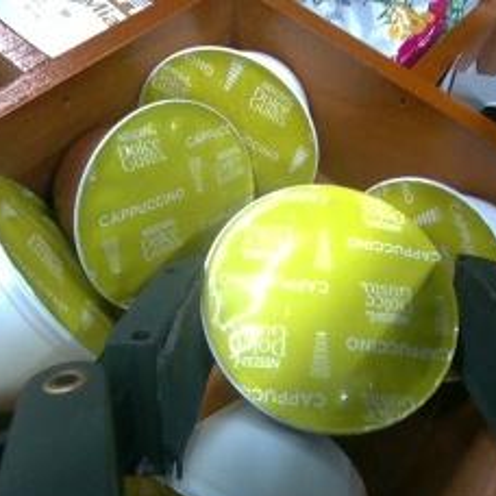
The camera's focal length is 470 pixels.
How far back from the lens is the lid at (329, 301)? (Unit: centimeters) 8.4
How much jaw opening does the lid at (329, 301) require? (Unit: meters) 0.047
